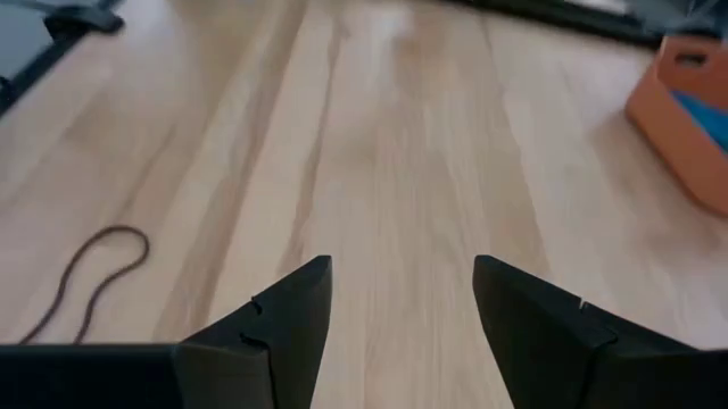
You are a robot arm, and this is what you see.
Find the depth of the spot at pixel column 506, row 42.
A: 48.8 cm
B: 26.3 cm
A
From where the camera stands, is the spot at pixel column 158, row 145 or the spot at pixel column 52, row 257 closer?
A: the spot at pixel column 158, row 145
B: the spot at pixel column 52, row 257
B
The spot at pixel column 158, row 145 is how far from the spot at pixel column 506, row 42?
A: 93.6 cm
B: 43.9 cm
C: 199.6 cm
B
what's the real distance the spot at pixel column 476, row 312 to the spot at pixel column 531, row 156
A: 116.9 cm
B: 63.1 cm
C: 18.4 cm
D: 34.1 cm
C
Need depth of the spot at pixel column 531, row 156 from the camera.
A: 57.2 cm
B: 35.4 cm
B
